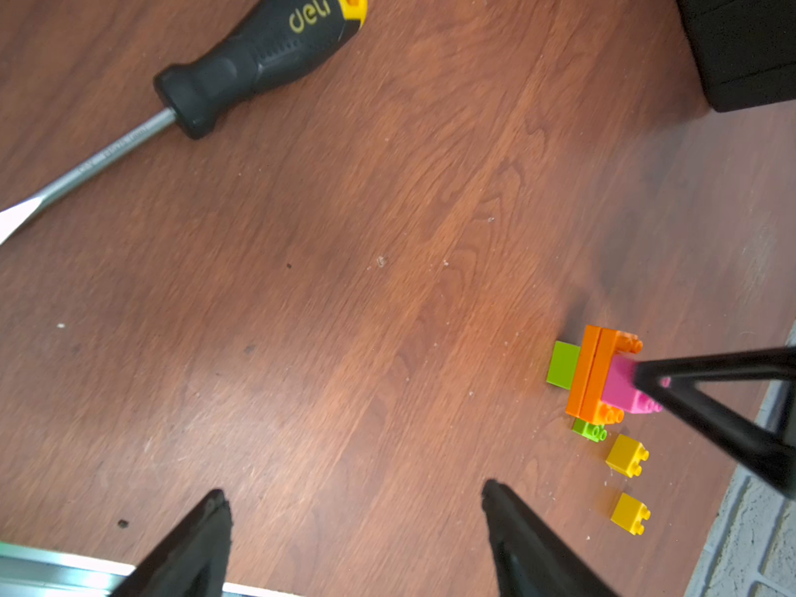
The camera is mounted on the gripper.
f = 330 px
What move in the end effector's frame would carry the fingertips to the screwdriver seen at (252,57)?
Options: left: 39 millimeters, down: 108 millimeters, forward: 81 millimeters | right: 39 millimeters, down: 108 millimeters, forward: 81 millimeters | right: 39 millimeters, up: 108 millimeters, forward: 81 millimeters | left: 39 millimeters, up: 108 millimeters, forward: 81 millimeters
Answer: left: 39 millimeters, up: 108 millimeters, forward: 81 millimeters
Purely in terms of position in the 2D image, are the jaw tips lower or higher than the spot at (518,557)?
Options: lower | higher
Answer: higher
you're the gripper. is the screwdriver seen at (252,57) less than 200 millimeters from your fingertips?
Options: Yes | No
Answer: Yes
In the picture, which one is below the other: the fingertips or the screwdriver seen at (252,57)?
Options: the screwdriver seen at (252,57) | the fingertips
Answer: the fingertips
